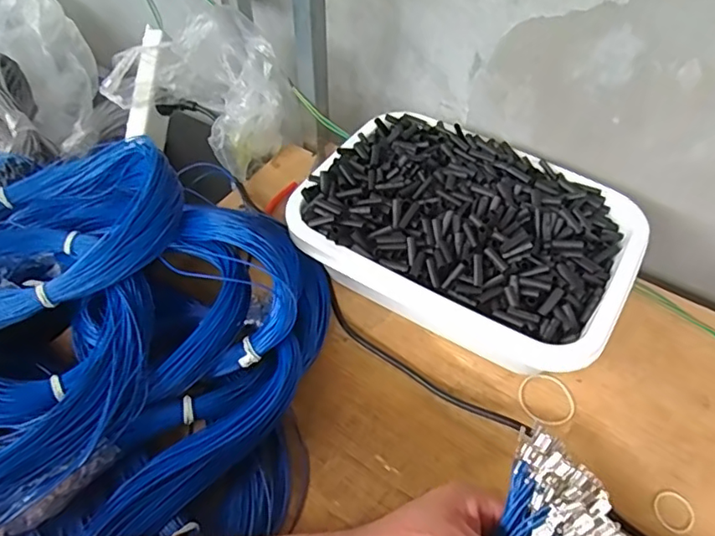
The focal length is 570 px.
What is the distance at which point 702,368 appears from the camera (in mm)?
506

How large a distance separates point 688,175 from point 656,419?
233mm

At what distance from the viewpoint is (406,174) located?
0.52m

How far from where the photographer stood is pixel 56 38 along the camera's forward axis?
2.706 ft

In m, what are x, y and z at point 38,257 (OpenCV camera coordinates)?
(-0.296, -0.010, 0.527)

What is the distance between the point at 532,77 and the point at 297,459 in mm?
431

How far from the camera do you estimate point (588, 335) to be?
0.43 m

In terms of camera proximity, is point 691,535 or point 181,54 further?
point 181,54

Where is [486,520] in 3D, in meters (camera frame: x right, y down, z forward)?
(0.080, 0.158, 0.355)

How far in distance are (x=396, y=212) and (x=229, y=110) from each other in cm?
26.0

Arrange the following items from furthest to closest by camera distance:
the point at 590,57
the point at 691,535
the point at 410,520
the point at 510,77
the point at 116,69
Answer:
the point at 116,69 → the point at 510,77 → the point at 590,57 → the point at 691,535 → the point at 410,520

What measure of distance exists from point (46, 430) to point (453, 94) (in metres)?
0.51

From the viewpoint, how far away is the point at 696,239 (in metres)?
0.57

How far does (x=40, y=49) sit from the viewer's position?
2.682 ft

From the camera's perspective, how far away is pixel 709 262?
570 millimetres

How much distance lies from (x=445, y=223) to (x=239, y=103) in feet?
0.95

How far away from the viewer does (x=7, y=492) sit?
398 mm

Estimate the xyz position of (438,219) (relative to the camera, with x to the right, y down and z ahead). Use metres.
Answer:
(0.071, -0.042, 0.498)

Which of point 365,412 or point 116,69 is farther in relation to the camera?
point 116,69

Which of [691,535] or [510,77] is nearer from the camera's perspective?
[691,535]

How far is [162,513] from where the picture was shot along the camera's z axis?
407 mm

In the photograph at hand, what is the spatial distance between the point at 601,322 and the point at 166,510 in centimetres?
35.4

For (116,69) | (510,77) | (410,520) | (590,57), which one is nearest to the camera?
(410,520)
